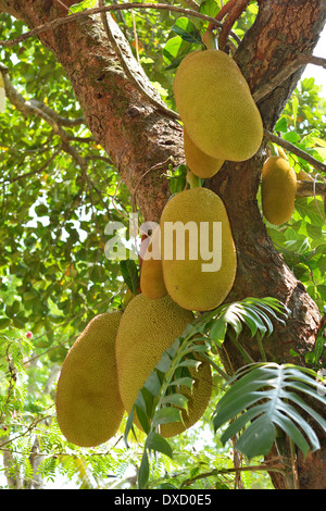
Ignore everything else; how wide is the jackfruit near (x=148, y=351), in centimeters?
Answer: ~28.7 cm
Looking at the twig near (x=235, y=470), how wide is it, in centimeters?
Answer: ~1.2 cm
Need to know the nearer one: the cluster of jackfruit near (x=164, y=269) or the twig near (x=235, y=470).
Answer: the twig
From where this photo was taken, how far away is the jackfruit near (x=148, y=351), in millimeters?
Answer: ~2678 mm
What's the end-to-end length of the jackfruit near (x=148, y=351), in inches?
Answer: ~18.1 in
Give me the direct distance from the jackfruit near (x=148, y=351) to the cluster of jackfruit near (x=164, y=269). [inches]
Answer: ~11.7 in
